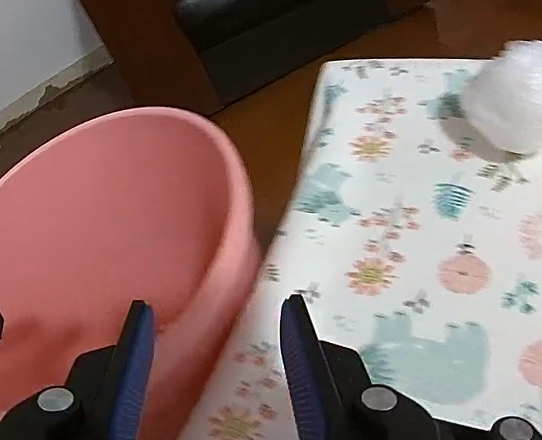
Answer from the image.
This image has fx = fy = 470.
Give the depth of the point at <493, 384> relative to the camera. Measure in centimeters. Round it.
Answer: 17 centimeters from the camera.
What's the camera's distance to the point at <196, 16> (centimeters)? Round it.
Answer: 98 centimeters.
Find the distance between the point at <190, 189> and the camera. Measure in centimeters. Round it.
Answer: About 31 centimeters.
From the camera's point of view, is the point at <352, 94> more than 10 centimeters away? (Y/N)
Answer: Y
